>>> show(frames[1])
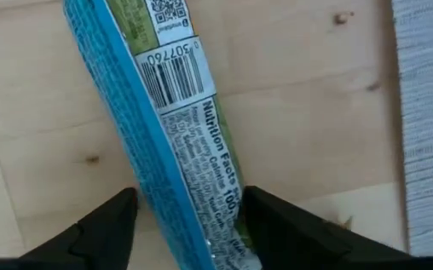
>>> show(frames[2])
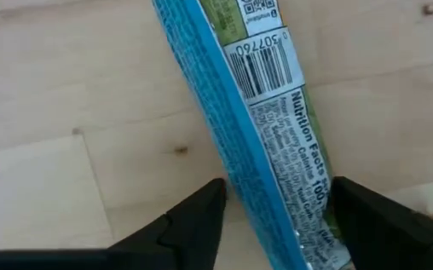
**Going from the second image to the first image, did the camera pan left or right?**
right

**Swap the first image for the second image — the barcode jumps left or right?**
right

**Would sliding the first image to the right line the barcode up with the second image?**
yes

